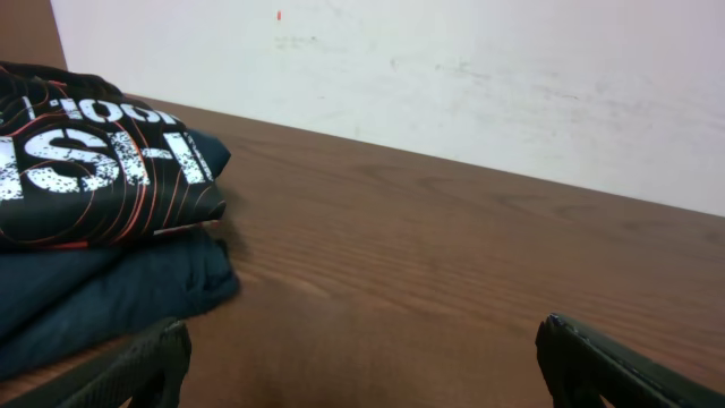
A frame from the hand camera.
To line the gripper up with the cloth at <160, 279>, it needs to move 139 mm to the left.
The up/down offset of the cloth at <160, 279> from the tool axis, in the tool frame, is 82 mm down.
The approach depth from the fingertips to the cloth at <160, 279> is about 129 mm.
